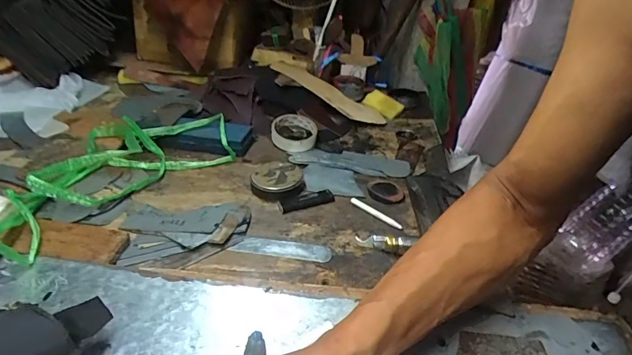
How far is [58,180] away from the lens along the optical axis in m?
0.565

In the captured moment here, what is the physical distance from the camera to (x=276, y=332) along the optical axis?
37.3cm

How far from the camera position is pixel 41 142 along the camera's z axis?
2.240 ft

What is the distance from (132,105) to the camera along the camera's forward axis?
2.874ft

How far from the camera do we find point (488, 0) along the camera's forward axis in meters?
1.015

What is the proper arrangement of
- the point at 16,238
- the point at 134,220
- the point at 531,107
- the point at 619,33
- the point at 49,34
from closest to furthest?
1. the point at 619,33
2. the point at 16,238
3. the point at 134,220
4. the point at 49,34
5. the point at 531,107

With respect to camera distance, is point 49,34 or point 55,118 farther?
point 49,34

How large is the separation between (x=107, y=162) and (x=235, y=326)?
0.378 meters

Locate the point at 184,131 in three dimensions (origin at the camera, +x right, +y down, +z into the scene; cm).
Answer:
(-22.7, -8.1, 71.3)

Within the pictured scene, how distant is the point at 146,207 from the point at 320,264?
0.263m

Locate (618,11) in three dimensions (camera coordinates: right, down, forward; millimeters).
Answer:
(172, -94, 221)

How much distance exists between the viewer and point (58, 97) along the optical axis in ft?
2.654

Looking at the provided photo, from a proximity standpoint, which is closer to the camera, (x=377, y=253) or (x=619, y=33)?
(x=619, y=33)

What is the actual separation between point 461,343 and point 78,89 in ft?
2.848

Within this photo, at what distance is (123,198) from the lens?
573 mm

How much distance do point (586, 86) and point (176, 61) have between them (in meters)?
0.949

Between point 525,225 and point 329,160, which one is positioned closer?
point 525,225

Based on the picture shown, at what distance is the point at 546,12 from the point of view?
1.603 metres

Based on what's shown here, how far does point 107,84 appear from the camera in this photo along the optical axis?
2.991 feet

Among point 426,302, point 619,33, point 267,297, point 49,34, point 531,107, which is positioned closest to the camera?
point 619,33

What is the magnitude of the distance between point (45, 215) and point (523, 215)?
0.577m

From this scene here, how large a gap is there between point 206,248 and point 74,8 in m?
0.653

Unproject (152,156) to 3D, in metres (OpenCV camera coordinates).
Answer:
(-0.265, -0.034, 0.668)
